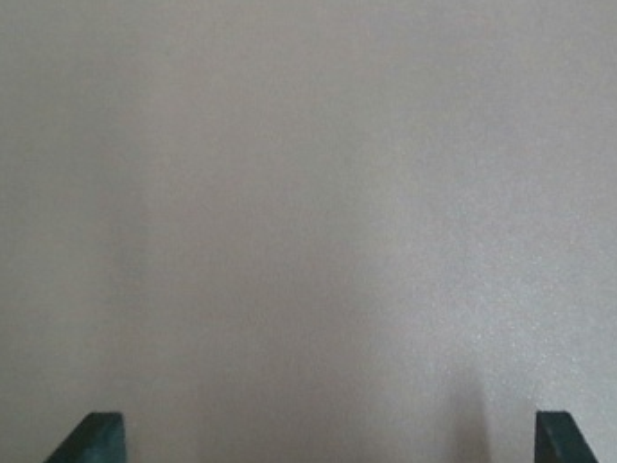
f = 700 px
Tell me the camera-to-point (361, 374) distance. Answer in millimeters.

about 195 mm

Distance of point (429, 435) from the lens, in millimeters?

about 190 mm

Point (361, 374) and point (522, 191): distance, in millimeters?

about 70 mm

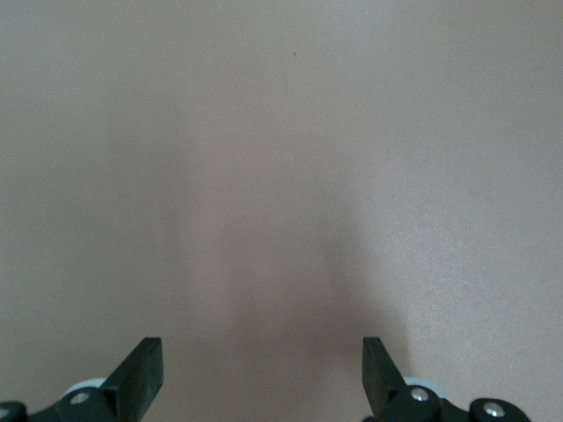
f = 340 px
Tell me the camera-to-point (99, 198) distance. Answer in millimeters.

about 223 mm

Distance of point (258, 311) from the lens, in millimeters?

about 191 mm

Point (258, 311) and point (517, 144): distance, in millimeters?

about 165 mm

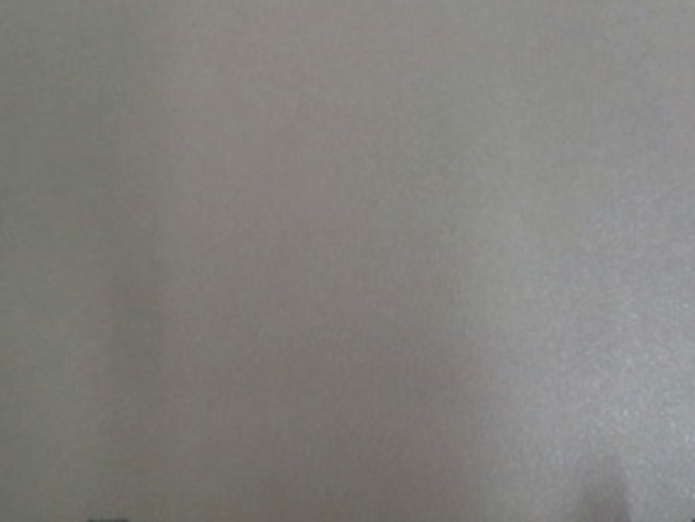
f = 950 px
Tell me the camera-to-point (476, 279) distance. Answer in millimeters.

about 198 mm

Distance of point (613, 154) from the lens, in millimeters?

about 199 mm

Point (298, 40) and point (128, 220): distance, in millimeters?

about 54 mm

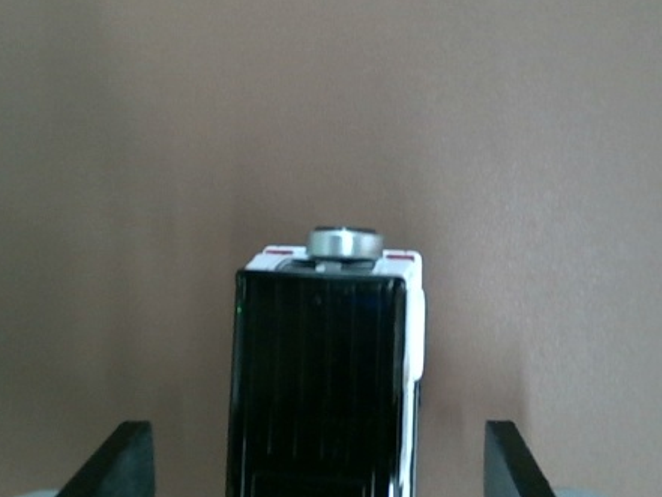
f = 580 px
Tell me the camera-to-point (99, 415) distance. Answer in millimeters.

about 206 mm

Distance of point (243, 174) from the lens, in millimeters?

about 200 mm

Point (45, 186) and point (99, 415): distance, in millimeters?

about 82 mm

